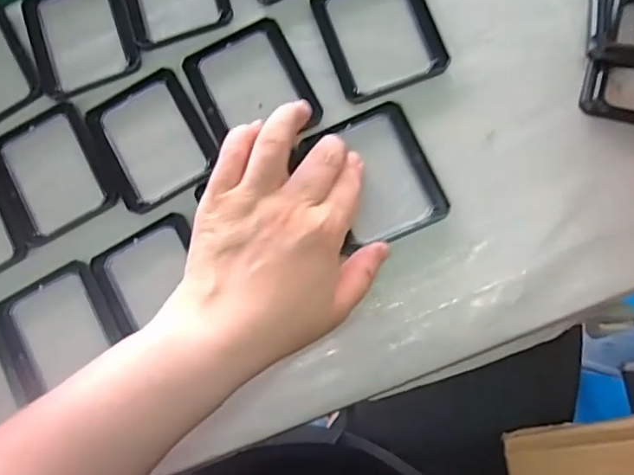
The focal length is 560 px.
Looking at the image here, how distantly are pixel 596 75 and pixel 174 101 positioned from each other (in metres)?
0.26

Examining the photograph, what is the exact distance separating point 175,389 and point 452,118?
0.733 feet

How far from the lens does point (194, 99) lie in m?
0.35

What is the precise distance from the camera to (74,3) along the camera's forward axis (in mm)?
370

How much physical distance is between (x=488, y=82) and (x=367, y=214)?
10.8cm

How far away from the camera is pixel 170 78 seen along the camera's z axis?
1.165ft

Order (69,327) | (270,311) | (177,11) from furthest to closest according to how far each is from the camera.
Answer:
(177,11) > (69,327) > (270,311)

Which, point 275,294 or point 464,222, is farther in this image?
point 464,222

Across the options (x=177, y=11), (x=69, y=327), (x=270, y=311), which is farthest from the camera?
(x=177, y=11)

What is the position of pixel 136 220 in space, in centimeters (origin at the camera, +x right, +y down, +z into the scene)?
(-11.3, -1.1, 34.2)

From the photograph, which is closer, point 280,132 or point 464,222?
point 280,132

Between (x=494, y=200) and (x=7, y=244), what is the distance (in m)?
0.30

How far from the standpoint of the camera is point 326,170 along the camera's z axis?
0.29m

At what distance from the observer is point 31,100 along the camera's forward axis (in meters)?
0.36

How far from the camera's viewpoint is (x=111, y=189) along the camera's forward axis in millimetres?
346

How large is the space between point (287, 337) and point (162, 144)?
0.15 metres

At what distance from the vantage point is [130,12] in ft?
1.21

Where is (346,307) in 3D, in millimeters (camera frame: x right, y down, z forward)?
(16, 37, 297)

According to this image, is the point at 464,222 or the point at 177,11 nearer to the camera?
the point at 464,222

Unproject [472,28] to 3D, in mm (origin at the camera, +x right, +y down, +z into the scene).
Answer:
(95, -128, 350)

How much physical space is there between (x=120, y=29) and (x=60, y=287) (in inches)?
6.92

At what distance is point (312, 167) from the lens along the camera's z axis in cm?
29.0

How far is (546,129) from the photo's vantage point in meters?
0.34
